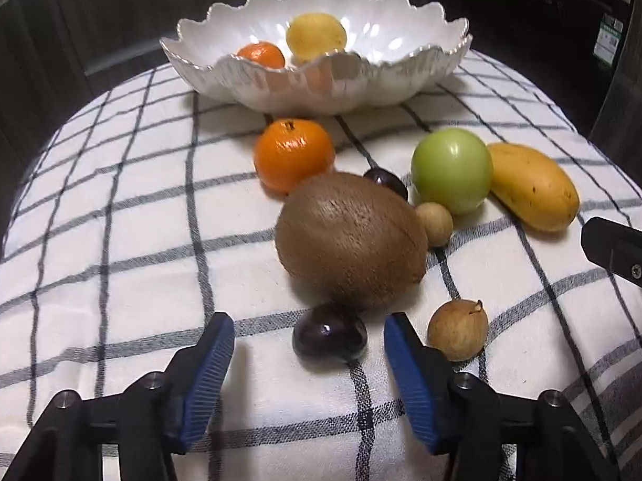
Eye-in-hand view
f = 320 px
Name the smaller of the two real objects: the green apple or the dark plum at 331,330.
the dark plum
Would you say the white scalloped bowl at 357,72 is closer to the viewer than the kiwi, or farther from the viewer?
farther
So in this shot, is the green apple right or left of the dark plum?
right
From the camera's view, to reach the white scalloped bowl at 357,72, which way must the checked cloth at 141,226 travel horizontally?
right
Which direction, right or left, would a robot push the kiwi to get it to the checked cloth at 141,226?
left
